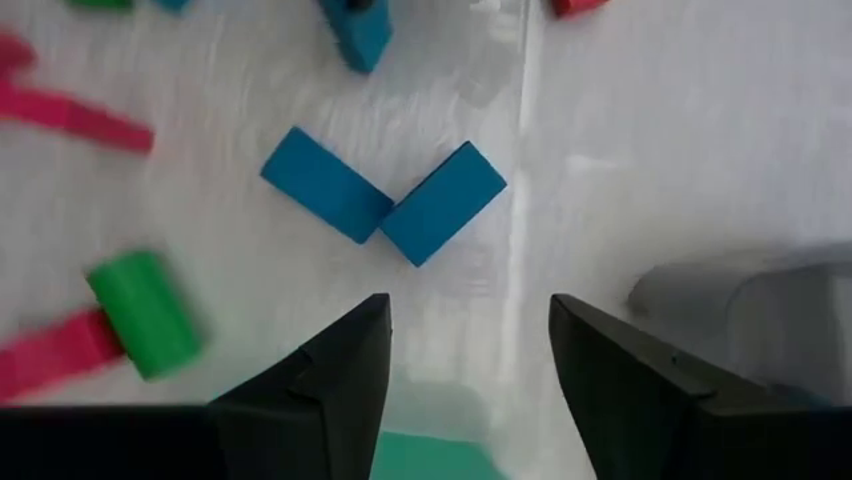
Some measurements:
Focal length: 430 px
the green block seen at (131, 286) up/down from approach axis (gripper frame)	Down by 1.4 inches
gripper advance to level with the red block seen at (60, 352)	3.4 inches
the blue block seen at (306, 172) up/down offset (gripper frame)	Up by 0.5 inches
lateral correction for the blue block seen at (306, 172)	Left by 2.8 inches
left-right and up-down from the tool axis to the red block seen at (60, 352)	Left by 7.7 inches / down by 2.8 inches
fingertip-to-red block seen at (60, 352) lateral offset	Left by 7.7 inches
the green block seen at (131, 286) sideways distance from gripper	Left by 6.0 inches
